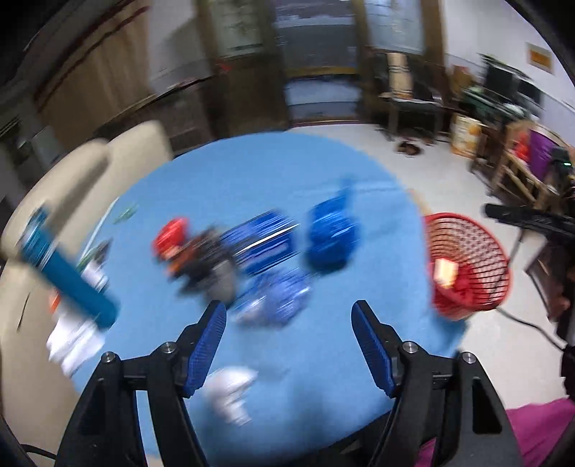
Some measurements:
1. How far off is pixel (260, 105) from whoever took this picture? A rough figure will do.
roughly 1.9 m
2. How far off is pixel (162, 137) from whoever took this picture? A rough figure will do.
roughly 0.9 m
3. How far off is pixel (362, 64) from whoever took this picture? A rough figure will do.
roughly 1.8 m
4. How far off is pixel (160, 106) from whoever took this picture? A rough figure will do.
roughly 1.6 m
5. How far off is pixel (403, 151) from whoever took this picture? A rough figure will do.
roughly 1.7 m
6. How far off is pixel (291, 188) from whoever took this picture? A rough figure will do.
roughly 0.5 m
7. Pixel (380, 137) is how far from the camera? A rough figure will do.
roughly 2.1 m
